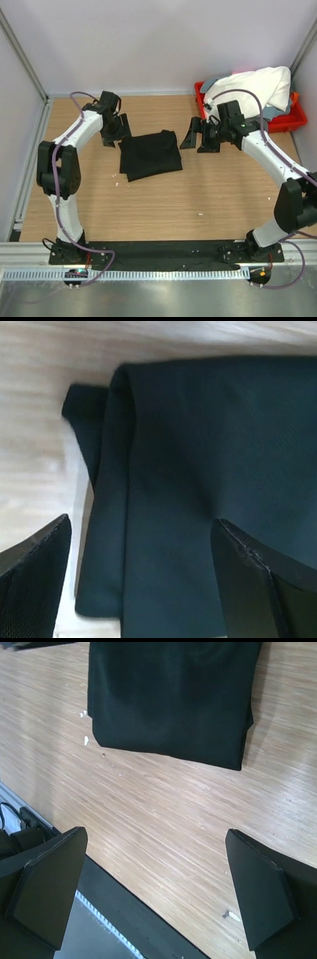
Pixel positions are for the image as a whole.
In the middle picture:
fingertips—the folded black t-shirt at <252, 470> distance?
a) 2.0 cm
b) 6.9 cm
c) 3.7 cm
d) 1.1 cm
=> b
